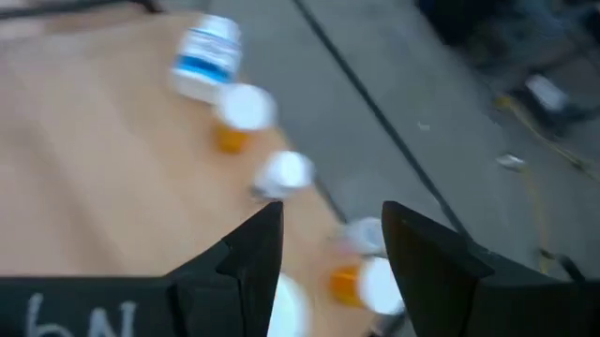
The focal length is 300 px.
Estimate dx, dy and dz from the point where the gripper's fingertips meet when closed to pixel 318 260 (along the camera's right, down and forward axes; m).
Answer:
(0.007, 0.076, 0.205)

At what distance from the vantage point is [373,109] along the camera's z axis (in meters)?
2.039

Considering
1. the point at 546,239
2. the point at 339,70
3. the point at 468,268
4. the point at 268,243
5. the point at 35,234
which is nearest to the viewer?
the point at 468,268

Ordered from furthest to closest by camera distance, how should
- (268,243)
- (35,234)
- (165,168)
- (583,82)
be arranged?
(583,82)
(165,168)
(35,234)
(268,243)

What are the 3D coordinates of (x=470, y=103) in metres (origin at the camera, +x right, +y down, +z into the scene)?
(1.401, -0.549, 2.518)

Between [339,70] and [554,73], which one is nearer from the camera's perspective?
[339,70]

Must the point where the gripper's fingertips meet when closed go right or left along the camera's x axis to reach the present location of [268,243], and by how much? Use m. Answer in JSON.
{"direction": "left", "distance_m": 0.020}

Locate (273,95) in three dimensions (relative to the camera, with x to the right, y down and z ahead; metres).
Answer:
(-0.162, -0.426, 1.746)

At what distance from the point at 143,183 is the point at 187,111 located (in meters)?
0.085

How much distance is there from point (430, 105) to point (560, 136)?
58.72 inches

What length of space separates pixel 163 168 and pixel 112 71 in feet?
0.359

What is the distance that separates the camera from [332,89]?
1.952 meters

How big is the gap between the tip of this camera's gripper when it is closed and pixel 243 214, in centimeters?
20.3

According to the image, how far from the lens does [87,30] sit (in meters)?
0.299

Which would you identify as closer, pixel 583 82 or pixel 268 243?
pixel 268 243

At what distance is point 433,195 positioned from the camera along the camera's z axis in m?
1.996

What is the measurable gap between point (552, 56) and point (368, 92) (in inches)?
80.86

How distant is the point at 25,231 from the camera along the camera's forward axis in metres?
0.222

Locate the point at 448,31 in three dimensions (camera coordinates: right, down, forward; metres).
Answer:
(1.305, -1.227, 2.685)

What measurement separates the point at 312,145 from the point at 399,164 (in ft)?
2.047

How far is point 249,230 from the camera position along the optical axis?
0.269ft

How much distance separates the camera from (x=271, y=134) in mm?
343

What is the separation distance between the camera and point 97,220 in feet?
0.803

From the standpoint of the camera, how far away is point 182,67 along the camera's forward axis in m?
0.308

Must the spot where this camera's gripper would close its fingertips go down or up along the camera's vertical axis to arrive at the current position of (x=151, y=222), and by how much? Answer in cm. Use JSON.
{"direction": "down", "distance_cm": 2.7}

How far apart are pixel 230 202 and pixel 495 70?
125.85 inches
